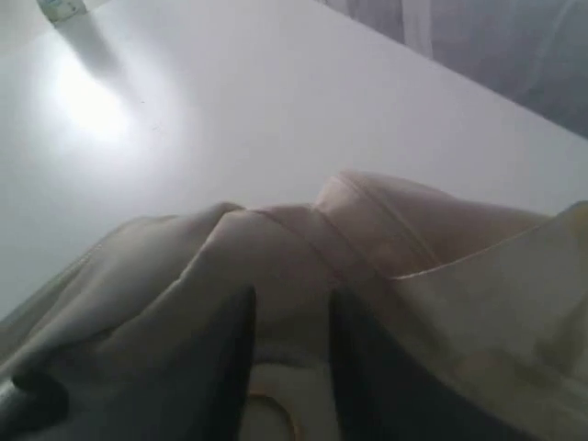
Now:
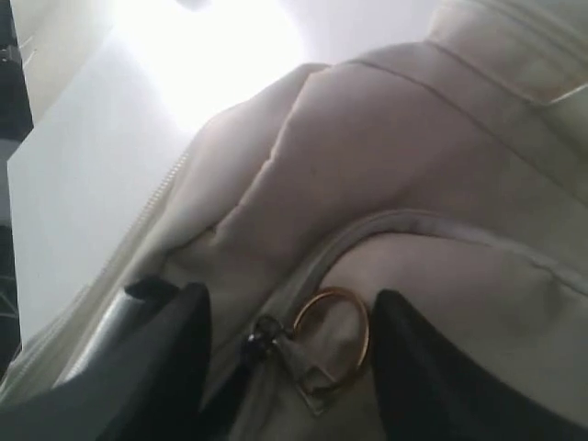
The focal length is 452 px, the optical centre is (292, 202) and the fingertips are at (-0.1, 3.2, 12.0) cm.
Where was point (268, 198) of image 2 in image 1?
[168, 313]
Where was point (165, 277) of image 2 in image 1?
[49, 372]
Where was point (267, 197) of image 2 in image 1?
[167, 312]
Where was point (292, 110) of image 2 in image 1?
[206, 242]
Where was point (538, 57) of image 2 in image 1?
[386, 241]
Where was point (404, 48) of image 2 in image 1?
[299, 210]
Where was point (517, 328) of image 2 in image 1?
out of view
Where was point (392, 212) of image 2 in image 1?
[274, 345]
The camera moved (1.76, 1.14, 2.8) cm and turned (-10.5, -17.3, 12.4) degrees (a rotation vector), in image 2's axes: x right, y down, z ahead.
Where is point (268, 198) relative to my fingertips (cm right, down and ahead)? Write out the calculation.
Same point in image 1: (168, 313)
Lens distortion: small
Corrected for the turn = (168, 313) rotated by (10.5, 17.3, -12.4) degrees = (325, 234)
Parallax in x = 325 - 268 = 57 px
Pixels from centre = 325 - 292 = 33 px
Depth = (focal length × move right - pixels from centre × move ahead) / parallax = (452 × 1.76 - 33 × 2.8) / 57 = (795.52 - 92.4) / 57 = 703.12 / 57 = 12.3 cm
Right of the camera = (x - centre x) × depth / focal length = (268 - 292) × 12.3 / 452 = -0.7 cm
Down from the camera = (y - centre y) × depth / focal length = (198 - 202) × 12.3 / 452 = -0.1 cm
Offset = (right, down, depth) - fingertips = (-0.7, -0.1, 12.3) - (-0.1, 3.2, 12.0) = (-0.6, -3.3, 0.3) cm
Between the fingers? no
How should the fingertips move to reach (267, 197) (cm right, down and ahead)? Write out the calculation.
Same point in image 1: (167, 312)
Lens distortion: small
Corrected for the turn = (167, 312) rotated by (10.5, 17.3, -12.4) degrees = (323, 234)
Parallax in x = 323 - 267 = 56 px
Pixels from centre = 323 - 292 = 31 px
Depth = (focal length × move right - pixels from centre × move ahead) / parallax = (452 × 1.76 - 31 × 2.8) / 56 = (795.52 - 86.8) / 56 = 708.72 / 56 = 12.7 cm
Right of the camera = (x - centre x) × depth / focal length = (267 - 292) × 12.7 / 452 = -0.7 cm
Down from the camera = (y - centre y) × depth / focal length = (197 - 202) × 12.7 / 452 = -0.1 cm
Offset = (right, down, depth) - fingertips = (-0.7, -0.1, 12.7) - (-0.1, 3.2, 12.0) = (-0.6, -3.3, 0.7) cm
Between the fingers? no
